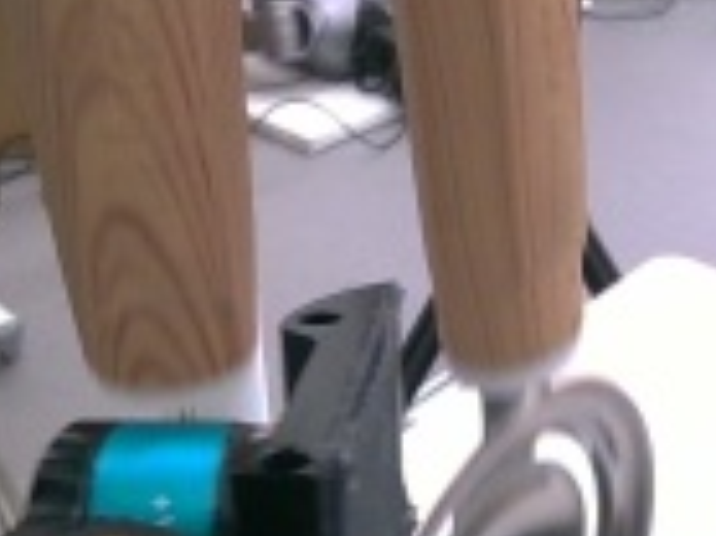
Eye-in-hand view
The nearer to the camera, of the spot at (337, 177) and the spot at (651, 33), is the spot at (337, 177).
The spot at (631, 265) is at a depth of 1.97 meters.
The distance from the camera to the spot at (636, 90) is 2.70 meters.
The spot at (631, 342) and the spot at (23, 316) sit about 1.37 meters from each other.
